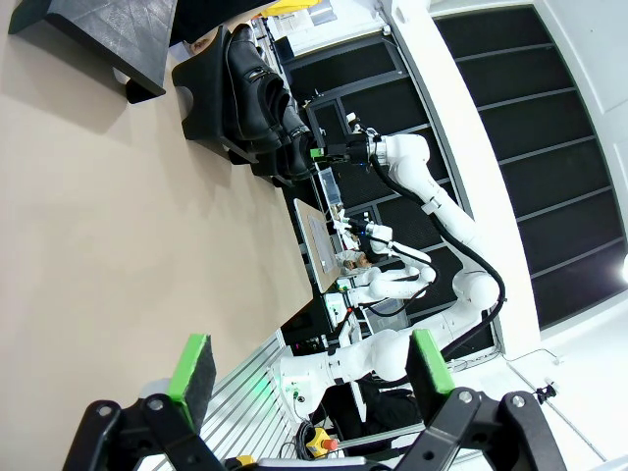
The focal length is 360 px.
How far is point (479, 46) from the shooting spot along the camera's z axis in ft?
14.409

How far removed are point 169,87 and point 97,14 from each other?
324mm

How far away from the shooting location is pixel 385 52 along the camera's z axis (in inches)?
191.87

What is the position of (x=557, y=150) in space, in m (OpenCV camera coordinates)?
(3.441, -1.271, 4.073)

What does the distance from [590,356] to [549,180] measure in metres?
2.390

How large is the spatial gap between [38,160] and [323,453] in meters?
1.080

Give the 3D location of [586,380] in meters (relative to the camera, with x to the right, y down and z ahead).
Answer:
(2.859, 1.460, 2.733)

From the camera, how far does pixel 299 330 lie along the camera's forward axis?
2090mm

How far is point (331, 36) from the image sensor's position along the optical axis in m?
5.025

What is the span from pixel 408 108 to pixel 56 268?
511.8cm

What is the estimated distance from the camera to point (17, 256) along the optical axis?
209mm

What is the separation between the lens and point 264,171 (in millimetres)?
967

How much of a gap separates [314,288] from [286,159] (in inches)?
45.55

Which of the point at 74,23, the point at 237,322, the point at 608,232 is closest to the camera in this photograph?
the point at 74,23

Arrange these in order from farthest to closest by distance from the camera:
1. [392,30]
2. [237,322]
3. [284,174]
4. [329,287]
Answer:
1. [392,30]
2. [329,287]
3. [284,174]
4. [237,322]

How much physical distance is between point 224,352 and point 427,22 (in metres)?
5.688

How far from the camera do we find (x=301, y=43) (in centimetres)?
509.5

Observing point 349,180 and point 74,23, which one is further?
point 349,180

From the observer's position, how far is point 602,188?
388.4 cm

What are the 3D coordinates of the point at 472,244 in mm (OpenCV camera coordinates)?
(433, 11, 906)

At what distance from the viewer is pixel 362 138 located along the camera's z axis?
99.5 cm

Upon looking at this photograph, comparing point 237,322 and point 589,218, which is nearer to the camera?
point 237,322

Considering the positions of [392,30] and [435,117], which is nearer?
[435,117]
